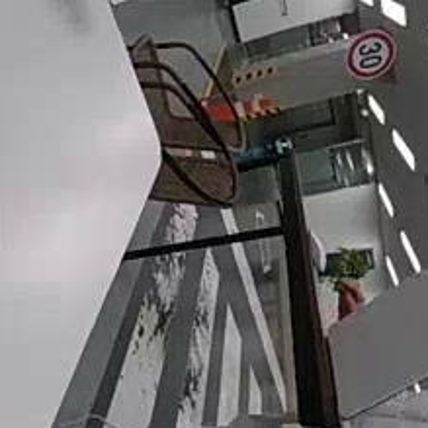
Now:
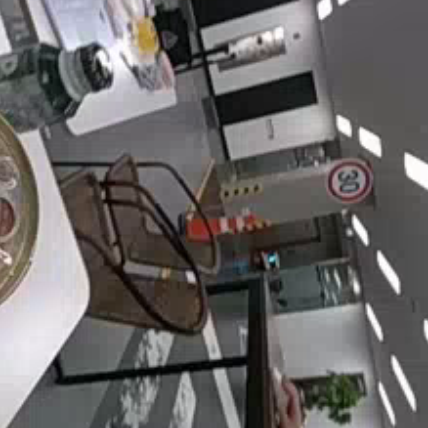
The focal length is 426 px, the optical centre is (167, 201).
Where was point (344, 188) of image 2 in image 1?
[365, 63]
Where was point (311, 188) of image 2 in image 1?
[329, 66]
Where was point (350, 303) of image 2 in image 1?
[363, 184]
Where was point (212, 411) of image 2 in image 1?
[233, 283]
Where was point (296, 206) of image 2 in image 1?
[311, 87]
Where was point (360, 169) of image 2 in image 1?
[383, 40]
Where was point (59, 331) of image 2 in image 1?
[147, 177]
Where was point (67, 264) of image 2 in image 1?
[143, 119]
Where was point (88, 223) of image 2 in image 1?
hidden
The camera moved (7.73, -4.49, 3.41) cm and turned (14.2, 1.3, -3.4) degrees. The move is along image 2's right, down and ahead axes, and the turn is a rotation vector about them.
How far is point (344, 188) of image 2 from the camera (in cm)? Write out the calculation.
Same point in image 1: (365, 63)
Lens distortion: small
Corrected for the turn = (365, 63) rotated by (-14.2, -1.3, 3.4) degrees = (349, 185)
Parallax in x = 349 − 344 = 5 px, too small to triangulate
Depth ≈ 432.8 cm
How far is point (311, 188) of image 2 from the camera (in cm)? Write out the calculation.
Same point in image 1: (329, 66)
Lens distortion: small
Corrected for the turn = (329, 66) rotated by (-14.2, -1.3, 3.4) degrees = (316, 185)
Parallax in x = 316 − 311 = 5 px, too small to triangulate
Depth ≈ 665.4 cm
